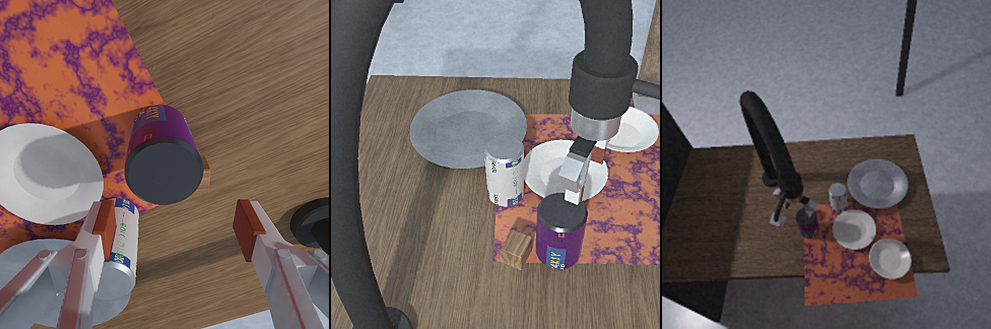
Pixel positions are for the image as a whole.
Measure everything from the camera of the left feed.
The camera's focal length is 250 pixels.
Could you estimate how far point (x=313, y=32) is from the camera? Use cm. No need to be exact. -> 28 cm
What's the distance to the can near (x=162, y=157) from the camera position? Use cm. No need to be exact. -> 22 cm
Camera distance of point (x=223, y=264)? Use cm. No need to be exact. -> 46 cm
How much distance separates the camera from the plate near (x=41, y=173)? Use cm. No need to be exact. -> 34 cm
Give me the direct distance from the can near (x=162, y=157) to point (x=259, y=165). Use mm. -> 195 mm
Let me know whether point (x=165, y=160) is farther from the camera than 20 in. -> no
